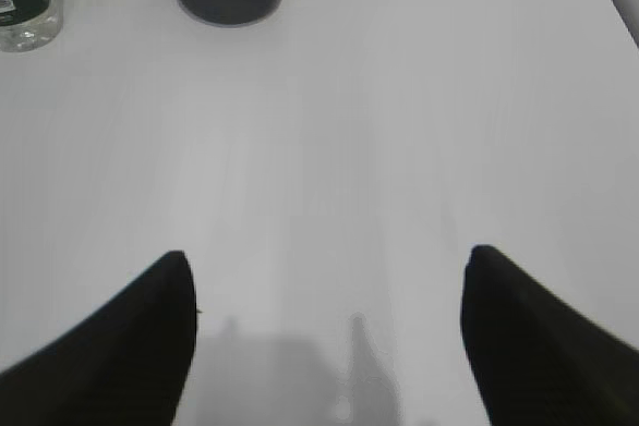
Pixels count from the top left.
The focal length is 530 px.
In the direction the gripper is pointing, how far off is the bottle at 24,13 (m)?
Around 0.297 metres.
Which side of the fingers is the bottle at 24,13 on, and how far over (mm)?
210 millimetres to the left.
